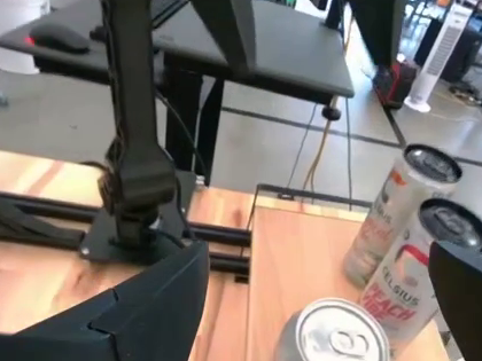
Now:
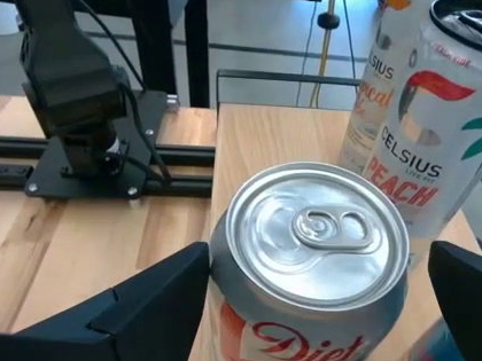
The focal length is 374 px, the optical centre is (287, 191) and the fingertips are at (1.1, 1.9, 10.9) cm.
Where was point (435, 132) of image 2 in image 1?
[415, 279]
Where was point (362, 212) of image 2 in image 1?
[366, 334]
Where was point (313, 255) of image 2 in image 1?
[339, 357]
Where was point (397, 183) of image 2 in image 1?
[390, 304]
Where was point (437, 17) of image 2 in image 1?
[421, 216]
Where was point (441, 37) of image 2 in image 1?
[423, 231]
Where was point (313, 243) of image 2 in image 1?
[339, 350]
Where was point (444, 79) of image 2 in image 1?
[423, 254]
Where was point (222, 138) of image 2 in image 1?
[257, 242]
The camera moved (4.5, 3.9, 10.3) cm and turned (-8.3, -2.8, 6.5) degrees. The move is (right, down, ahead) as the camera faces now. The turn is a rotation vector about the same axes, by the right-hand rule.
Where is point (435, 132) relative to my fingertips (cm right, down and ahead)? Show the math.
In image 1: (415, 279)
Lens distortion: small
Corrected for the turn = (415, 279) rotated by (8.3, 2.8, -6.5) degrees = (439, 209)
Parallax in y = 209 - 132 = 77 px
Pixels from centre = 209 - 191 = 18 px
Depth = (focal length * move down - pixels from centre * move ahead) / parallax = (374 * 3.9 - 18 * 10.3) / 77 = (1458.6 - 185.4) / 77 = 1273.2 / 77 = 16.5 cm
Right of the camera = (x - centre x) * depth / focal length = (435 - 287) * 16.5 / 374 = 6.5 cm
Down from the camera = (y - centre y) * depth / focal length = (132 - 191) * 16.5 / 374 = -2.6 cm
From the fingertips = (right, down, depth) - fingertips = (6.5, -2.6, 16.5) - (1.1, 1.9, 10.9) = (5.4, -4.5, 5.6) cm
Between the fingers? no
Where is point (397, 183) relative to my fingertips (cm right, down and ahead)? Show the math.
In image 1: (390, 304)
Lens distortion: small
Corrected for the turn = (390, 304) rotated by (8.3, 2.8, -6.5) degrees = (415, 235)
Parallax in y = 235 - 183 = 52 px
Pixels from centre = 235 - 191 = 44 px
Depth = (focal length * move down - pixels from centre * move ahead) / parallax = (374 * 3.9 - 44 * 10.3) / 52 = (1458.6 - 453.2) / 52 = 1005.4 / 52 = 19.3 cm
Right of the camera = (x - centre x) * depth / focal length = (397 - 287) * 19.3 / 374 = 5.7 cm
Down from the camera = (y - centre y) * depth / focal length = (183 - 191) * 19.3 / 374 = -0.4 cm
From the fingertips = (right, down, depth) - fingertips = (5.7, -0.4, 19.3) - (1.1, 1.9, 10.9) = (4.6, -2.3, 8.4) cm
Between the fingers? no
